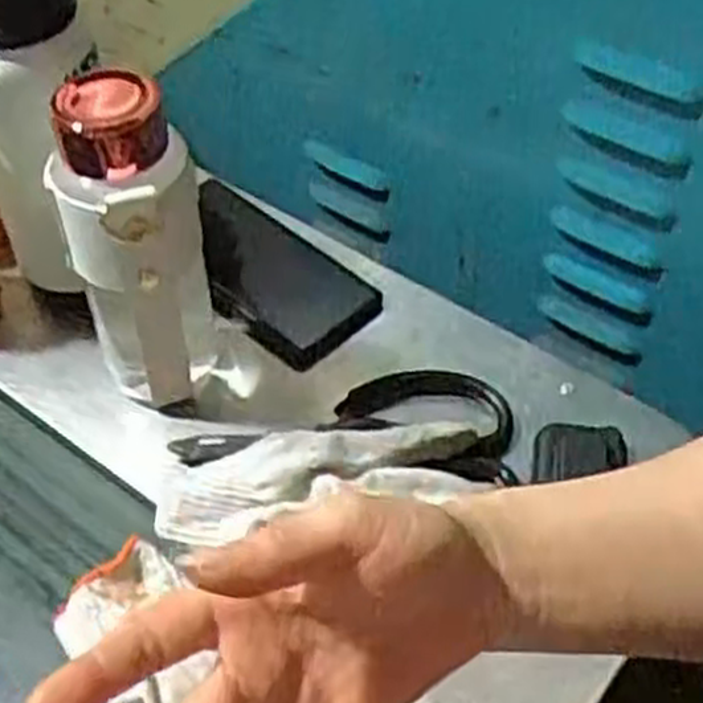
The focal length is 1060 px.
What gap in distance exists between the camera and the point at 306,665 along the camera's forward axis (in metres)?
0.362

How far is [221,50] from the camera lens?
740mm

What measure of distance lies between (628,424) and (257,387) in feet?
0.707

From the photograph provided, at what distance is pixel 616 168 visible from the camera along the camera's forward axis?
1.964 feet

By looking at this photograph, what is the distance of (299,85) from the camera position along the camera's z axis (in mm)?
717

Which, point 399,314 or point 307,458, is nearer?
point 307,458

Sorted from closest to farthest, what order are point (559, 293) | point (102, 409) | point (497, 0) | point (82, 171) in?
1. point (82, 171)
2. point (497, 0)
3. point (102, 409)
4. point (559, 293)

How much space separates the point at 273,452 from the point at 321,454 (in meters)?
0.025

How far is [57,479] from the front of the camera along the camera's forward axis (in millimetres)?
616

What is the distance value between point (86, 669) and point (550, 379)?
14.69 inches

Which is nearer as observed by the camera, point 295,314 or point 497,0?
point 497,0

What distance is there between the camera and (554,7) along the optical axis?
1.754 feet

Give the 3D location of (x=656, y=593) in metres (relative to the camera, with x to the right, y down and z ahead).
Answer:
(0.110, 0.088, 0.390)

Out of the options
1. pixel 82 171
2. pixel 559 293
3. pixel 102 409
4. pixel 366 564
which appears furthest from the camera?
pixel 559 293

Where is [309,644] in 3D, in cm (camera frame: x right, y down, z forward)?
(-1.4, 9.8, 35.9)

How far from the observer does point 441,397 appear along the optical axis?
613mm

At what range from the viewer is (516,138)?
63.4cm

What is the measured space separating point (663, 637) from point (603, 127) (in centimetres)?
29.6

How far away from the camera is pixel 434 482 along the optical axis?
22.12 inches

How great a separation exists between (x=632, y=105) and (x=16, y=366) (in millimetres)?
392

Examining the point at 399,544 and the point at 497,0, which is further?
the point at 497,0

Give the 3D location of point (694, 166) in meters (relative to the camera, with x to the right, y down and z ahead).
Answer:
(0.183, -0.099, 0.569)

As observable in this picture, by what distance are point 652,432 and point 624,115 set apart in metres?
0.179
